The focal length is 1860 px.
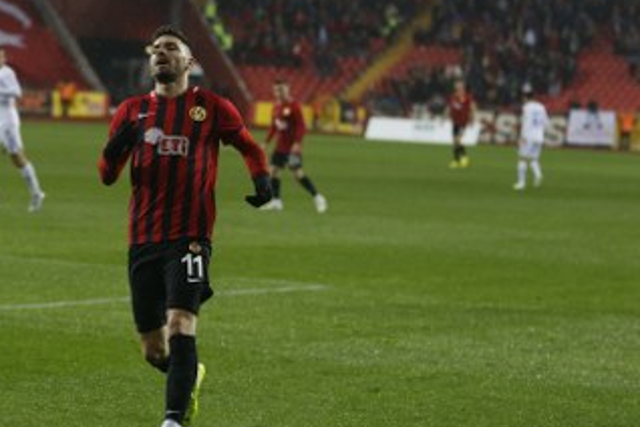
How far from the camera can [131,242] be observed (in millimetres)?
10441

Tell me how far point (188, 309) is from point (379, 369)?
3.38m

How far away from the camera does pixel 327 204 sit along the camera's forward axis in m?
30.6

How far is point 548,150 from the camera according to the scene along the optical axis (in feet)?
197

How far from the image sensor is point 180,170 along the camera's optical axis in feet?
34.0

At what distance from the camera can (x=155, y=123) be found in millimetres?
10340

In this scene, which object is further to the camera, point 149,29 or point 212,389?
point 149,29

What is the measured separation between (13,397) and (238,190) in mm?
22160

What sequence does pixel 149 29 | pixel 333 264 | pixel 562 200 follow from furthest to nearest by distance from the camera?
pixel 149 29 > pixel 562 200 > pixel 333 264

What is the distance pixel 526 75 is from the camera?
220ft

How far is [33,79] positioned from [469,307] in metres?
52.9

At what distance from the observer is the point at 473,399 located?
12102 mm

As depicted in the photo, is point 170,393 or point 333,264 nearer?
point 170,393

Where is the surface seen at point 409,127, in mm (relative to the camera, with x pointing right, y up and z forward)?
(3013, 2882, 62816)

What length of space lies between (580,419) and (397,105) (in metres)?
54.6

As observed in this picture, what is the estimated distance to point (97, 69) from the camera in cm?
7767

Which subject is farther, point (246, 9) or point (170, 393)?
point (246, 9)

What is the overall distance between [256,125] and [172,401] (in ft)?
185

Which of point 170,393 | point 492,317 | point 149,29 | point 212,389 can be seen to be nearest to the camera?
point 170,393

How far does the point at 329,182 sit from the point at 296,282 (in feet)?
58.1

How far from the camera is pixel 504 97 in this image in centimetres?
6542

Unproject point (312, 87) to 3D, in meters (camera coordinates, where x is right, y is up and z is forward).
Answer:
(-0.26, 4.69, 69.39)

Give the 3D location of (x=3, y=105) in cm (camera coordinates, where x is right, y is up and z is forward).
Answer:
(-469, 159, 2734)
